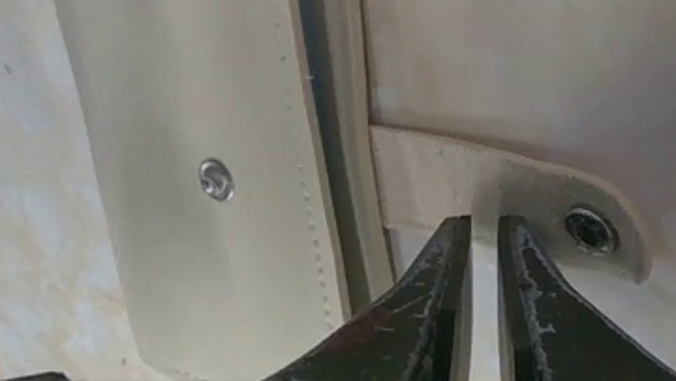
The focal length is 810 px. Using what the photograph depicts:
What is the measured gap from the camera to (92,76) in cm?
18.7

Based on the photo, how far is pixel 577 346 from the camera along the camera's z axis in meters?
0.085

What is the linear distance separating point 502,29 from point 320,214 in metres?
0.049

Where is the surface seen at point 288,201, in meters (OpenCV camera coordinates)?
(-0.009, 0.002, 0.160)

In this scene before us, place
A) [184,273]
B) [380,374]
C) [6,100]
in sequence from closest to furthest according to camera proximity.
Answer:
[380,374]
[184,273]
[6,100]

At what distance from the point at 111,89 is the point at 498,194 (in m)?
0.088

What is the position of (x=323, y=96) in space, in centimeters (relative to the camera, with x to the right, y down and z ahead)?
(-0.2, -1.8, 15.7)

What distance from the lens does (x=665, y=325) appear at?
0.136 metres

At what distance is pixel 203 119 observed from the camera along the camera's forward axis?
0.167 meters

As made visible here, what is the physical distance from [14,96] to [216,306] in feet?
0.316

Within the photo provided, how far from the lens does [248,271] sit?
176 mm

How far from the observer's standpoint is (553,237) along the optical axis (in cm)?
14.2

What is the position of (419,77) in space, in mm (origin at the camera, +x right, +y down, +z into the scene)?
(15, -21, 151)

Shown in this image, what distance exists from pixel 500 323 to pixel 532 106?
0.055 m

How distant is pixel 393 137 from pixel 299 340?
4.8 cm

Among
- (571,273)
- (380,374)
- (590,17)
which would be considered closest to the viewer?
(380,374)

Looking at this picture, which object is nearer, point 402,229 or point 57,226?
point 402,229

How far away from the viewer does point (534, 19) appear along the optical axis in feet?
0.429

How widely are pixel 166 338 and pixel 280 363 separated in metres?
0.037

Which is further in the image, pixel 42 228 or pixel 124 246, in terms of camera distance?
pixel 42 228

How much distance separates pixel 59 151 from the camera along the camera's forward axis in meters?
0.238

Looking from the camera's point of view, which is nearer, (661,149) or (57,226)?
(661,149)

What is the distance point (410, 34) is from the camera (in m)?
0.148
